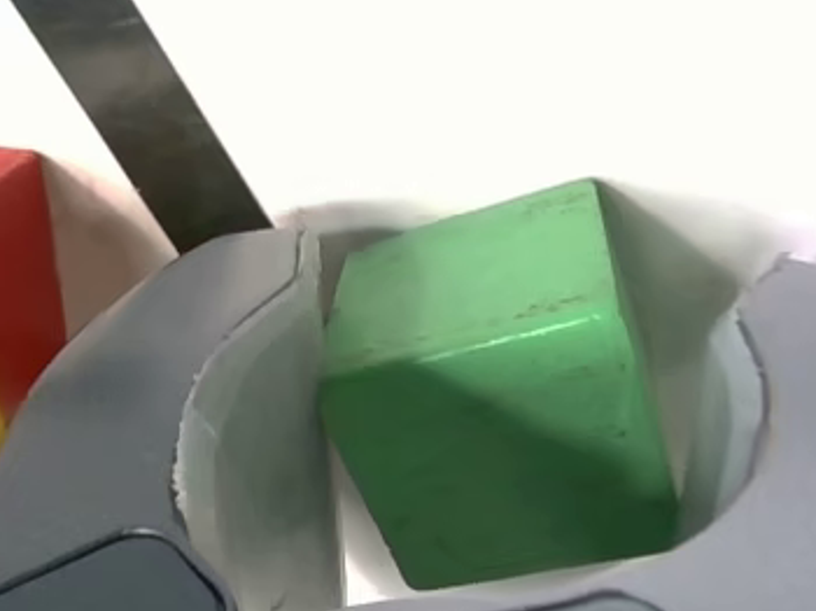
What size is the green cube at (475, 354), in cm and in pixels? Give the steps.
Actual span ≈ 5.2 cm
Edge pixels: (440, 223), (533, 570)
Span in the image = √((533 − 440)² + (570 − 223)²) = 359 px
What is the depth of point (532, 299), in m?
0.112
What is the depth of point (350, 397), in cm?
11.4
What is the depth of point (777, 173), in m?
0.130
